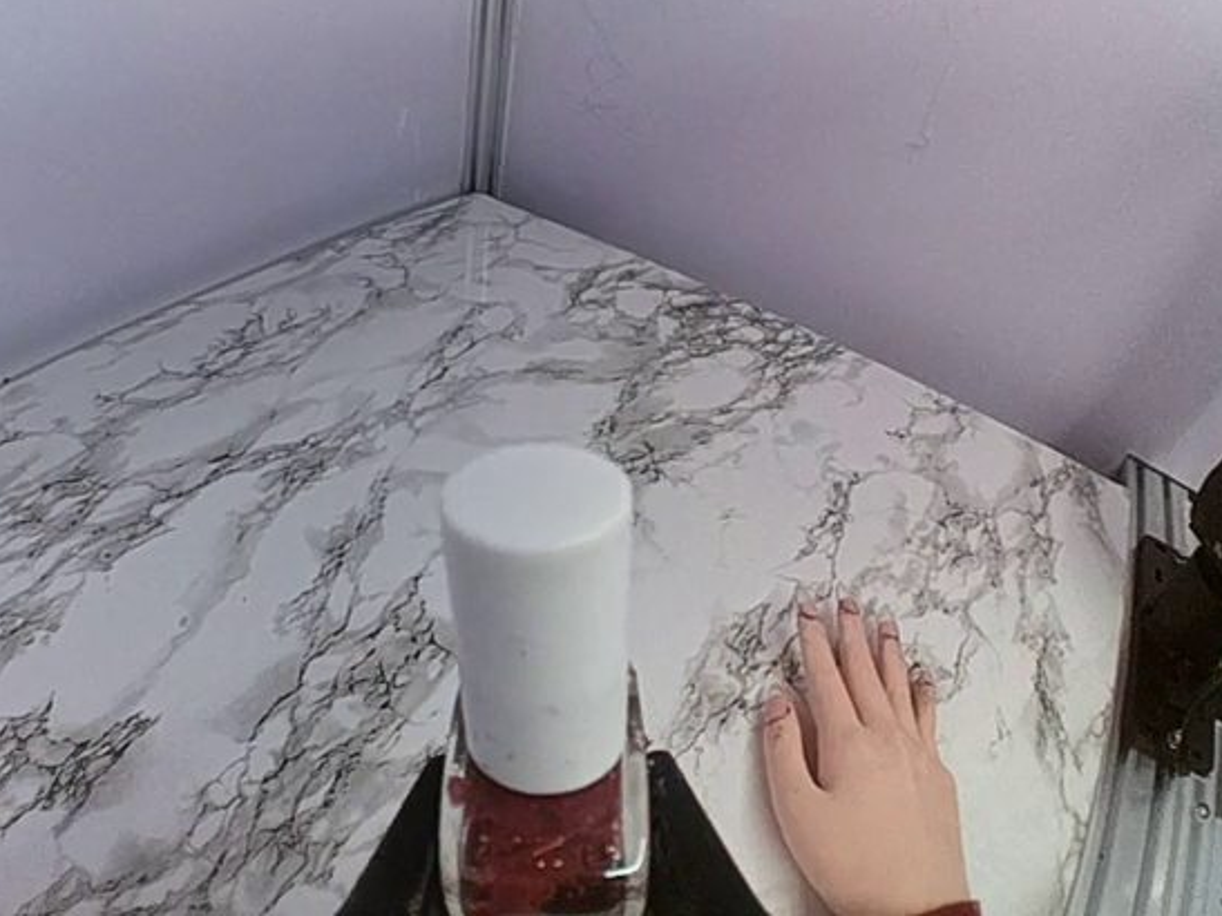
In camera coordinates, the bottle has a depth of 6 centimetres.
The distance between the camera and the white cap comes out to 6 centimetres.
